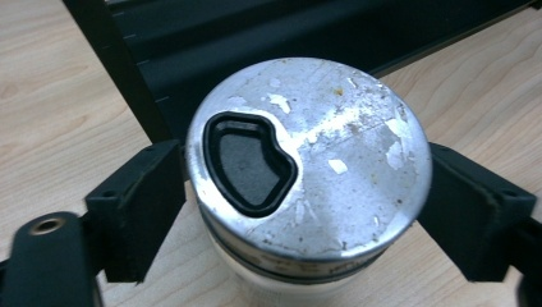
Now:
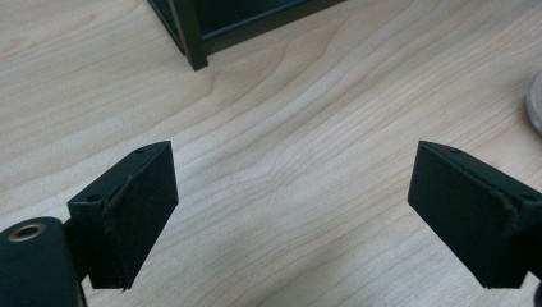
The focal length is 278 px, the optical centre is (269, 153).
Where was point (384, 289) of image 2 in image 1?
out of view
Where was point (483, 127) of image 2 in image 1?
hidden
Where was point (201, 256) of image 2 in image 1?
out of view
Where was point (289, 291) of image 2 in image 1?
out of view
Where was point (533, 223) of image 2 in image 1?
on the gripper
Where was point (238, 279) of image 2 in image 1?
out of view
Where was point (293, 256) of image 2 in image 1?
out of view
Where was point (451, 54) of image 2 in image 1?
[452, 127]
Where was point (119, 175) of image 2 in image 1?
on the gripper
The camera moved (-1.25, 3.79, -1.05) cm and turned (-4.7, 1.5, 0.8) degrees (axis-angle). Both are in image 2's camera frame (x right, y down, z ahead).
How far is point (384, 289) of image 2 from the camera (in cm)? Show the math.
Same point in image 1: out of view, so can't triangulate
Estimated depth: about 12.4 cm
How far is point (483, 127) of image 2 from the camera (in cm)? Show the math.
Same point in image 1: hidden, so can't triangulate
Estimated depth: about 17.1 cm
